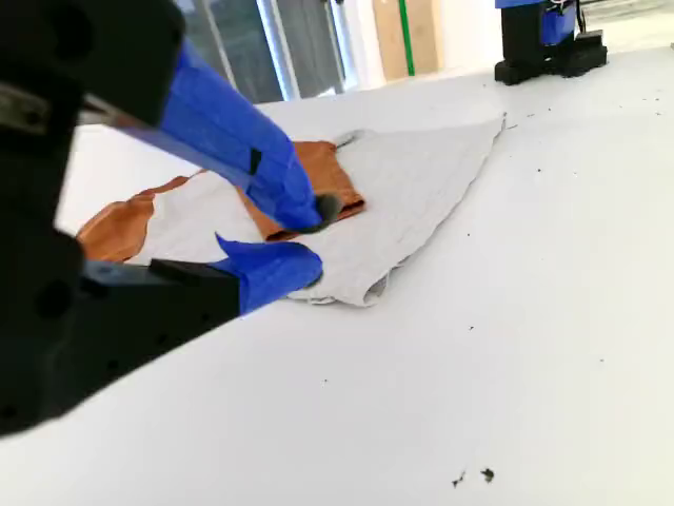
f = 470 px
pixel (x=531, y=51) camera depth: 21.8 in
